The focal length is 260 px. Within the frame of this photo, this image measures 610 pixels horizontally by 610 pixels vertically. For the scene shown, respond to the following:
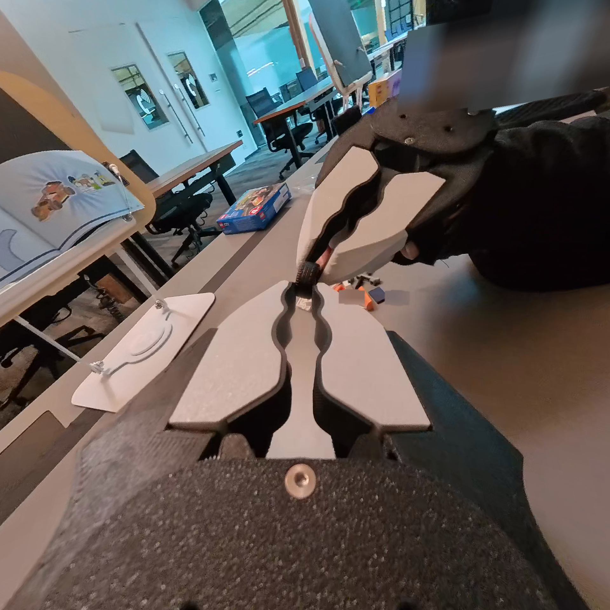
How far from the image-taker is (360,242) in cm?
14.3

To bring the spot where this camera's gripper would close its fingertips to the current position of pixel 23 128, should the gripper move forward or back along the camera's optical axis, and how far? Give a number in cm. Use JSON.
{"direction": "forward", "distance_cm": 17.7}

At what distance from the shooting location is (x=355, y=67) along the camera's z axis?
0.919 m

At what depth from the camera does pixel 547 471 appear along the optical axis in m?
0.159

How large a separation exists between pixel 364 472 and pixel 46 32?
5.671 meters

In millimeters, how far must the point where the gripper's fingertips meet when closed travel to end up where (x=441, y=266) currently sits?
248

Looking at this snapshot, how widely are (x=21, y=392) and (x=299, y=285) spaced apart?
2.816m

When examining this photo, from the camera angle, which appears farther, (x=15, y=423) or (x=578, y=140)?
(x=15, y=423)

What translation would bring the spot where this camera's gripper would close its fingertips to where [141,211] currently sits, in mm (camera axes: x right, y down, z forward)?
(-248, -134, 248)

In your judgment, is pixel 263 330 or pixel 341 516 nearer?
pixel 341 516

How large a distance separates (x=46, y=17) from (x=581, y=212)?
5737 mm

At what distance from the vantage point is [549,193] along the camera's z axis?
0.206 m

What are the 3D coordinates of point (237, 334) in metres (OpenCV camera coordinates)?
(-0.024, 0.011, 0.091)

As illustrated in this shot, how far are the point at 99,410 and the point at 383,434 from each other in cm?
43.2

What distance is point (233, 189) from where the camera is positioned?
434.5cm

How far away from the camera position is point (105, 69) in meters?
3.701

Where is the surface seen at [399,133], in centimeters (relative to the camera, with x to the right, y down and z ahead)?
(5.9, -10.8, 16.1)

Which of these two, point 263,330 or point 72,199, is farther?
point 72,199

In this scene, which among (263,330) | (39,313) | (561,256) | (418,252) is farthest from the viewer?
(39,313)

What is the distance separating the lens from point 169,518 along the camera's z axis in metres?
0.044

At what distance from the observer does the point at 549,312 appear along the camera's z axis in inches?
9.02

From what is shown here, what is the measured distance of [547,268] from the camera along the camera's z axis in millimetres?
242

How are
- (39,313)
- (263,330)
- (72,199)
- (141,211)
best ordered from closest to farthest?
(263,330) < (72,199) < (141,211) < (39,313)

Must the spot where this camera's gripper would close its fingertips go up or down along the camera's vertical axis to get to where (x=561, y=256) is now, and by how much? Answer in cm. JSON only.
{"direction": "up", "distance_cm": 3.6}

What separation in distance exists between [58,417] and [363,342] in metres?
0.495

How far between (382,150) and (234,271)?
1.305ft

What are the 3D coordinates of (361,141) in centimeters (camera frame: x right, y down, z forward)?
(3.8, -10.9, 17.0)
